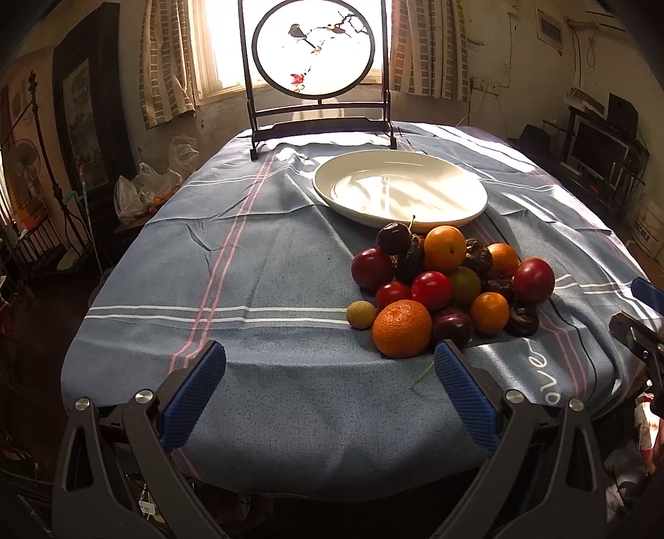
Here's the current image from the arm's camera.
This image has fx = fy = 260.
The camera sees the spot at pixel (223, 96) at a depth of 102.5 cm.
In this photo, of the spot at pixel (542, 261) and the spot at pixel (137, 303), the one closer to the camera is the spot at pixel (542, 261).
Comparing how far the spot at pixel (339, 343) and the spot at pixel (436, 97) are from the camera, the farther is the spot at pixel (436, 97).
Weighing the spot at pixel (513, 118) against the spot at pixel (461, 220) for camera distance, the nearer is the spot at pixel (461, 220).
The distance from the spot at pixel (137, 303) to the spot at pixel (339, 343) is 22.6 cm.
The straight-line distance between the spot at pixel (223, 96) and the spot at pixel (461, 220) is 135.6 cm.
